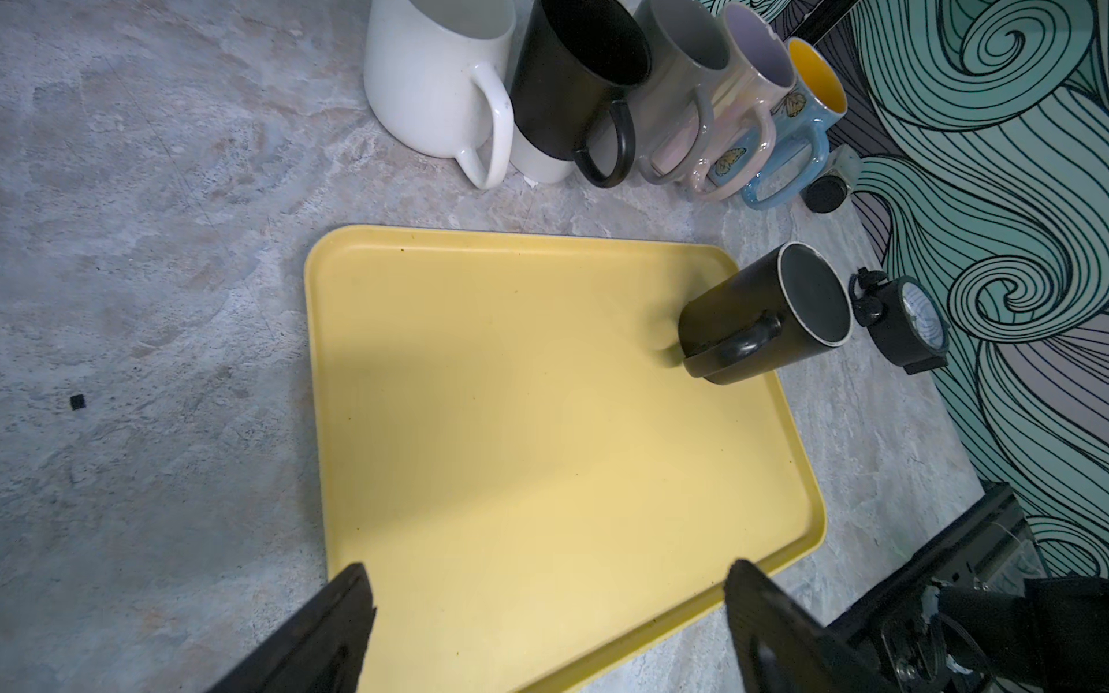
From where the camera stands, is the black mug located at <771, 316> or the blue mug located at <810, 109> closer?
black mug
